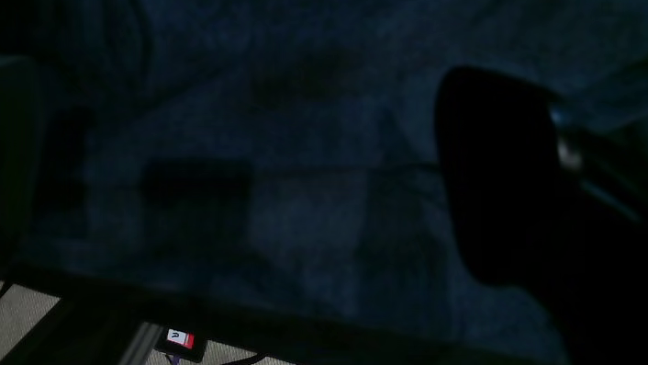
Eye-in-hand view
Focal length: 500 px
[request] Estimate how far the point at (135, 129) lies from the point at (359, 176) in the physical scene.
Options: 132 mm | 217 mm | 356 mm | 80 mm
[reply] 80 mm
[request] whats closer to the camera the point at (135, 129) or the point at (73, 364)
Options: the point at (73, 364) | the point at (135, 129)
[reply] the point at (135, 129)
[request] How far away from the viewer does the point at (483, 50) sit?
Options: 174 mm | 88 mm
[reply] 174 mm
[request] How far back from the lens is the point at (359, 176)?
Options: 425 mm | 116 mm | 276 mm | 179 mm
[reply] 179 mm
[request] What depth does the camera see the point at (120, 20) at?
Options: 81 mm | 157 mm | 42 mm | 22 mm
[reply] 157 mm
